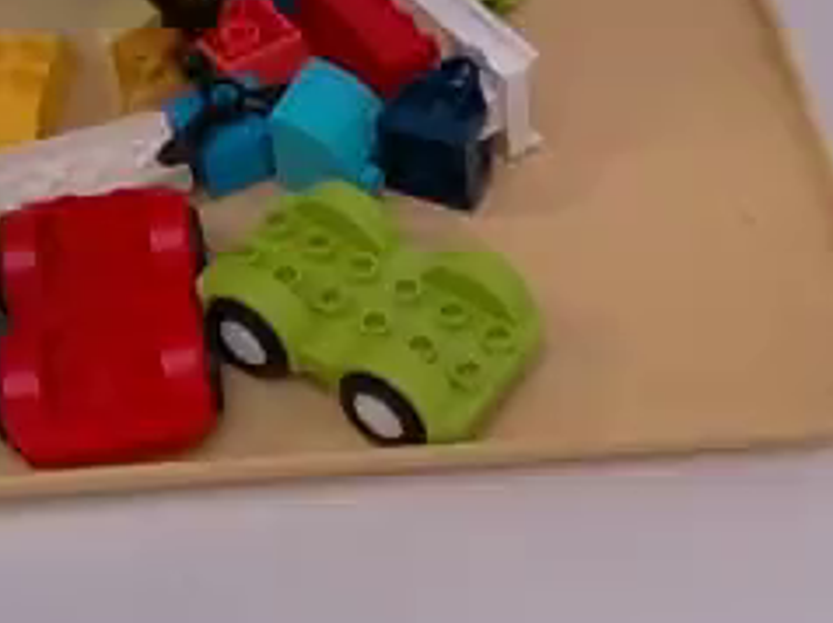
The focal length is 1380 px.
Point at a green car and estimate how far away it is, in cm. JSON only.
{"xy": [421, 337], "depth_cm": 39.5}
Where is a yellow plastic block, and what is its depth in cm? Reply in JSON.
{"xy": [8, 82], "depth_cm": 45.9}
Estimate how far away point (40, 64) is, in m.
0.467
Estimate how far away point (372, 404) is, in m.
0.385
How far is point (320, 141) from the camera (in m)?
0.438
